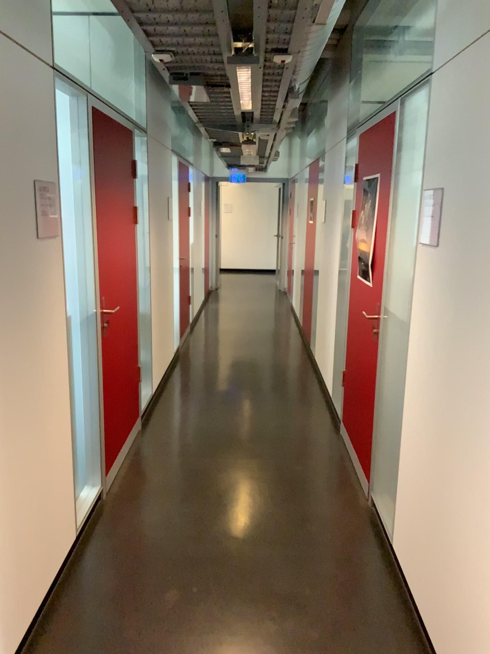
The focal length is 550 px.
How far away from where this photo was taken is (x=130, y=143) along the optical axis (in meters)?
3.52

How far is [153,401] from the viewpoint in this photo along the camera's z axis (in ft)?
14.9

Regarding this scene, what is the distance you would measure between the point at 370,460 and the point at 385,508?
34 cm

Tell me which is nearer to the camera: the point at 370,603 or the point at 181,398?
the point at 370,603

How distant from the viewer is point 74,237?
2473 millimetres

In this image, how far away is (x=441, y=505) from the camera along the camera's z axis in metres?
1.91

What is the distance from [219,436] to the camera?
3.91m

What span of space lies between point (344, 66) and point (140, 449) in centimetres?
329

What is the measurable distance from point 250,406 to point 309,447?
32.8 inches

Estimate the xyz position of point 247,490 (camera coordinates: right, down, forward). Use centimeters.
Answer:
(2, 99, 318)

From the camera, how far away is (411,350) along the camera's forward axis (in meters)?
2.31

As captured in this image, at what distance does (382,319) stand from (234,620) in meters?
1.63

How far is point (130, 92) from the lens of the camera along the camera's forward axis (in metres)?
3.75

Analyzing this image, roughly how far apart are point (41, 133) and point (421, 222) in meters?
1.50

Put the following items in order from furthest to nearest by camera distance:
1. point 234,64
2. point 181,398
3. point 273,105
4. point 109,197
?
point 181,398
point 273,105
point 109,197
point 234,64

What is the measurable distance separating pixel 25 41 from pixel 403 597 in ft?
8.57

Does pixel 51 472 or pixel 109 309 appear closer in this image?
pixel 51 472

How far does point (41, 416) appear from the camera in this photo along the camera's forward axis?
208cm

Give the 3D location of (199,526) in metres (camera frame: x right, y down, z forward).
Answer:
(-0.23, 1.06, 2.82)

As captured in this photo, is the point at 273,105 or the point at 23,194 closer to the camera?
the point at 23,194

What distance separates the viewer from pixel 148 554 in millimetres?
2588

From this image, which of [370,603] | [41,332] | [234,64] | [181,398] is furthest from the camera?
[181,398]

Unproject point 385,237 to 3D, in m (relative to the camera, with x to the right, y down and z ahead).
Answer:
(0.75, -0.44, 2.92)
